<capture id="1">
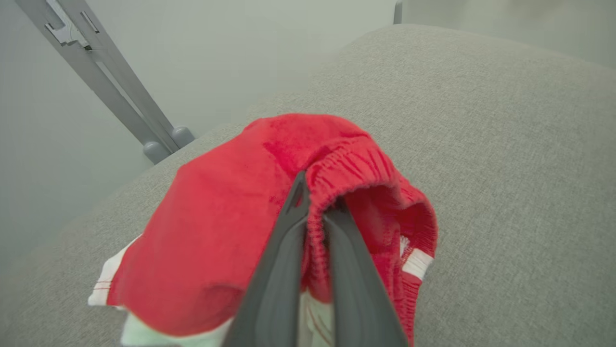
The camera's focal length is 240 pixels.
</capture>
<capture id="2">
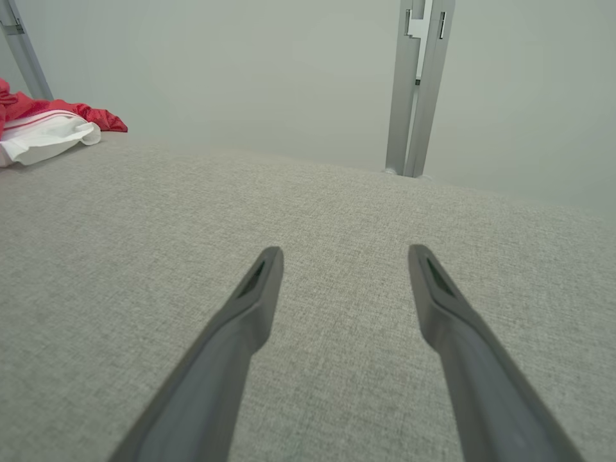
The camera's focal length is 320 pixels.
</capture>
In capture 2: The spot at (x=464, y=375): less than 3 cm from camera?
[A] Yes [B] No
[B] No
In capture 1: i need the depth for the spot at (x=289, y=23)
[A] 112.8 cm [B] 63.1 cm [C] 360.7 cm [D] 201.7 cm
[B] 63.1 cm
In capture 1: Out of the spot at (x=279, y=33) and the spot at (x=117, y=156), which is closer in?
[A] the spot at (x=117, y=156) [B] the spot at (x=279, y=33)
[A] the spot at (x=117, y=156)
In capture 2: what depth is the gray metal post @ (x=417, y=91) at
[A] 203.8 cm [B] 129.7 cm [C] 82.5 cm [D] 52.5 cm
[D] 52.5 cm
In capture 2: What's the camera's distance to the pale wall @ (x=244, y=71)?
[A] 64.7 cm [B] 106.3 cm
[A] 64.7 cm
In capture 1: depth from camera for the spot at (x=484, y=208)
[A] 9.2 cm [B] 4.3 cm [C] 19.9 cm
[C] 19.9 cm
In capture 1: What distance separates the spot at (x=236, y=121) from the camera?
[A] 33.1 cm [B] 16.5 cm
[A] 33.1 cm
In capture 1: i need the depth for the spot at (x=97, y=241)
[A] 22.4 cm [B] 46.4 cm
[A] 22.4 cm
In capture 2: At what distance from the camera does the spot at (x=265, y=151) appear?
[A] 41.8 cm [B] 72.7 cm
[B] 72.7 cm
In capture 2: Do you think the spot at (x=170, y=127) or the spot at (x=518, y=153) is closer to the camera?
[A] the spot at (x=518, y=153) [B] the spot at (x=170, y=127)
[A] the spot at (x=518, y=153)
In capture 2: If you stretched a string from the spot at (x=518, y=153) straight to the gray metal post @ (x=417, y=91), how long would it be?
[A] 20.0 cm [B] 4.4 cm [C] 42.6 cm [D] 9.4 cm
[A] 20.0 cm
